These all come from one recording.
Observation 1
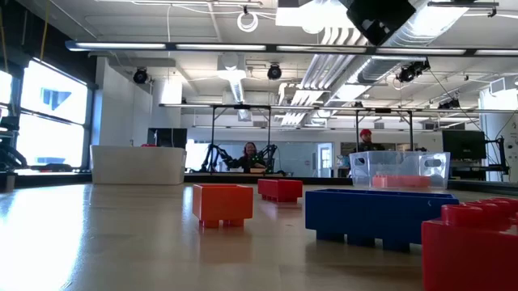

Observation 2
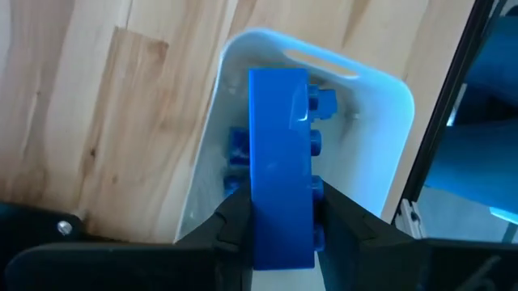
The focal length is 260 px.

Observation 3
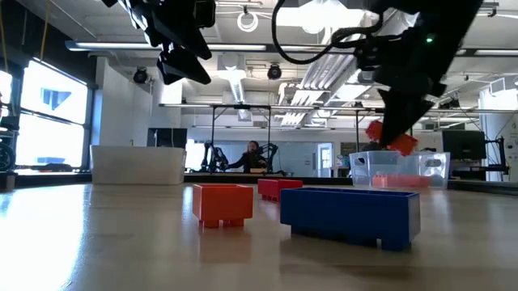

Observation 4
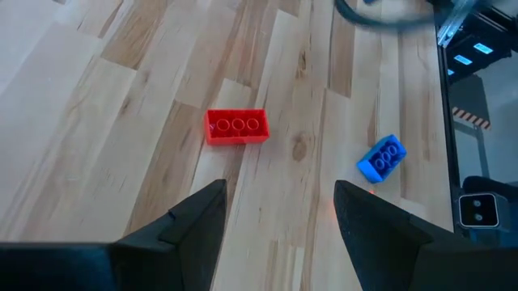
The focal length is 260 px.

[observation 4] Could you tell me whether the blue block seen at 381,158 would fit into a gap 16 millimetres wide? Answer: No.
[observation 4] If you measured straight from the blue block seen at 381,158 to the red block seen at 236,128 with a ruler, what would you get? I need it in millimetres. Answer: About 191 millimetres.
